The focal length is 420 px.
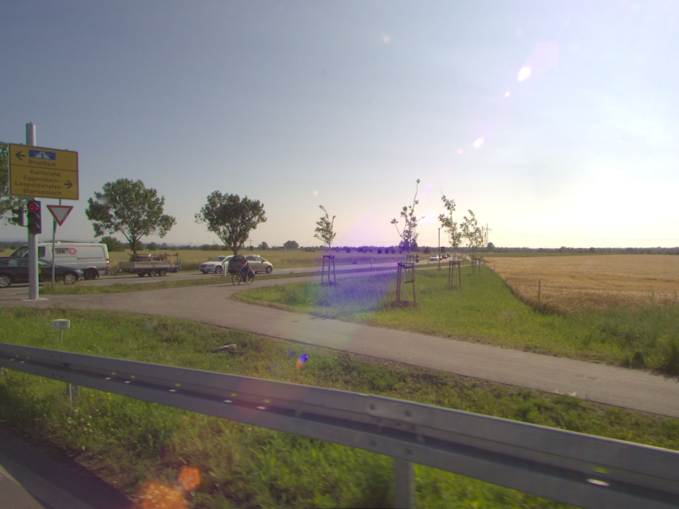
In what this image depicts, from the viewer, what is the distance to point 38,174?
15.6 metres

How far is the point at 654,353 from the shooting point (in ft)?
31.9

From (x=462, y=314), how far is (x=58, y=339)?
39.8ft

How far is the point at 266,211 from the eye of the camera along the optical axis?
58.6 metres

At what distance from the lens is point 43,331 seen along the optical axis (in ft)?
28.0

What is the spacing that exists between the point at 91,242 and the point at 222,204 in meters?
26.9

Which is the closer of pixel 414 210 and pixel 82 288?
pixel 414 210

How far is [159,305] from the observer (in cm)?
1513

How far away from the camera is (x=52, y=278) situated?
22.4 m

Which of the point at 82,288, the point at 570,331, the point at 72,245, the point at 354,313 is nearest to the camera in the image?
the point at 570,331

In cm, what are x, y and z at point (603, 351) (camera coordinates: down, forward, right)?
(234, 1008, 662)

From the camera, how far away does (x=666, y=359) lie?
9.07 m

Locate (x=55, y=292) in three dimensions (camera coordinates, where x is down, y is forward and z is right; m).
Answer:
(1.52, 17.80, -11.70)

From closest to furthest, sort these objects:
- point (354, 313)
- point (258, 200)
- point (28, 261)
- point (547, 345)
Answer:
1. point (547, 345)
2. point (354, 313)
3. point (28, 261)
4. point (258, 200)

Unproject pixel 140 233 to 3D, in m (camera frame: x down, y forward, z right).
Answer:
(-2.19, 45.91, -21.31)

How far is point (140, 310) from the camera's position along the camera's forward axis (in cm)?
1372

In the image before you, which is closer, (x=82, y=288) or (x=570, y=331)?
(x=570, y=331)

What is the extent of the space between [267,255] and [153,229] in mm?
31785

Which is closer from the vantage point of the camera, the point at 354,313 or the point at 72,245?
the point at 354,313

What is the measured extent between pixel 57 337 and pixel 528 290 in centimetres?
2022

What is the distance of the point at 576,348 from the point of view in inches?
408

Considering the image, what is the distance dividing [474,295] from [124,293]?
1734cm

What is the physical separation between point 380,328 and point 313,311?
3077mm
